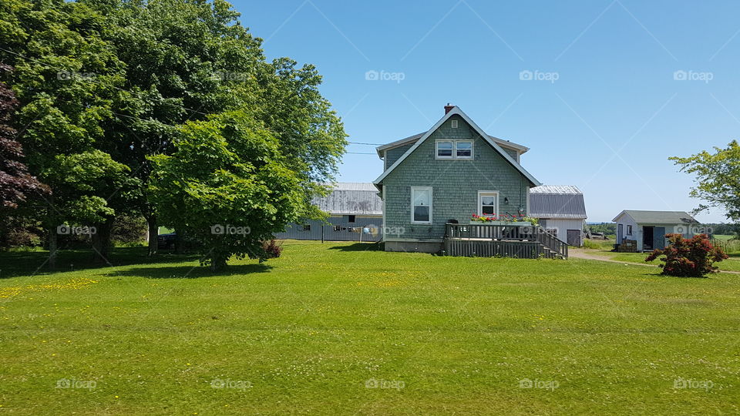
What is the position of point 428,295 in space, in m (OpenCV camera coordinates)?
(1.60, 2.40, 11.86)

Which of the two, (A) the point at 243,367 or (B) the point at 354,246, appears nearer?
(A) the point at 243,367

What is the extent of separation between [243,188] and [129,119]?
968 centimetres

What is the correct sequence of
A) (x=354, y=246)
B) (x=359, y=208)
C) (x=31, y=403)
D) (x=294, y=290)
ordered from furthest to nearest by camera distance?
(x=359, y=208)
(x=354, y=246)
(x=294, y=290)
(x=31, y=403)

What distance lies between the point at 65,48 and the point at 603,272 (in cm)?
2551

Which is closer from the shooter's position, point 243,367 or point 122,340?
point 243,367

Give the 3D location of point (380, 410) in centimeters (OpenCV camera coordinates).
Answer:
(12, 242, 517)

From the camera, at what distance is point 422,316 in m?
9.43

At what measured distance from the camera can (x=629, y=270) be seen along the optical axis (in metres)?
18.6

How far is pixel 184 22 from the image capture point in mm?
24250

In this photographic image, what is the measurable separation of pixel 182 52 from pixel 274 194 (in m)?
11.7

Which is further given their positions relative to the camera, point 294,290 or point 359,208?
point 359,208

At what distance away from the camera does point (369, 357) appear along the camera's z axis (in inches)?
271

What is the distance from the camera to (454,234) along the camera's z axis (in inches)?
908

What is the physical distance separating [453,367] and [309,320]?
141 inches

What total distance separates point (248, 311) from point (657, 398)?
780 cm

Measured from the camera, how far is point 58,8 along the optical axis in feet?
69.1

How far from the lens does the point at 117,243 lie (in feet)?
129

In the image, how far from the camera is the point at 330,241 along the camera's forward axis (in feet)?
158

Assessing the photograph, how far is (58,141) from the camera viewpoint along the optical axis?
18.9 metres

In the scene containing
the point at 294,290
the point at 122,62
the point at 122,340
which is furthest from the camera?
the point at 122,62

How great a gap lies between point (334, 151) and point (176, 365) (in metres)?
29.4

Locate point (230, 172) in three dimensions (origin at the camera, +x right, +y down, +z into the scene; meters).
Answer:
(-5.50, -1.38, 16.97)
